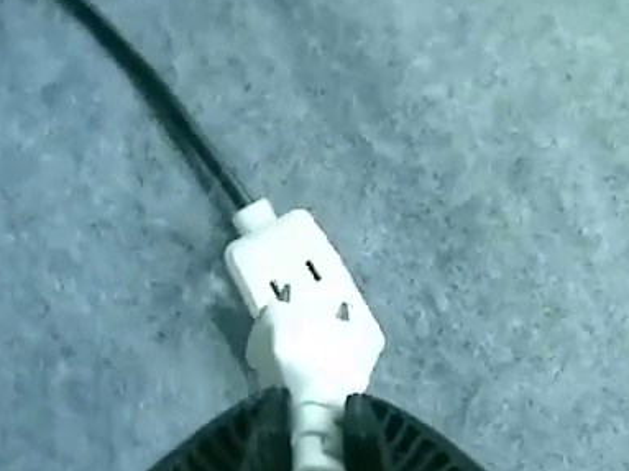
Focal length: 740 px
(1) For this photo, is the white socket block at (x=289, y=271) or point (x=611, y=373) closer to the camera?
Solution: white socket block at (x=289, y=271)
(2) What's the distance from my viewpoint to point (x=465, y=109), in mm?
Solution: 238
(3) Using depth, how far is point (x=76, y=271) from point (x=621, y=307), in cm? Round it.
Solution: 18
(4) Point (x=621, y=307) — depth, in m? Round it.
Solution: 0.25
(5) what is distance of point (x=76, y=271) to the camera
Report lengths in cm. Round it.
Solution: 22
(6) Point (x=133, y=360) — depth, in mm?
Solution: 218
